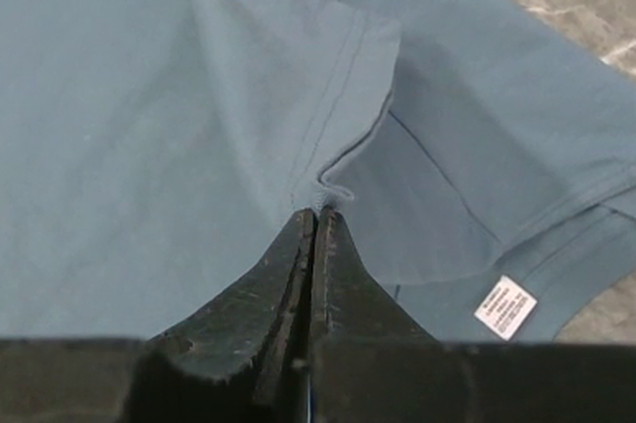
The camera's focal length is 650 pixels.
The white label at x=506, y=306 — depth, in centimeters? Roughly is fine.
Maybe 32 centimeters.

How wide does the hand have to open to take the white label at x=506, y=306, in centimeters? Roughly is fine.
Approximately 2 centimeters.

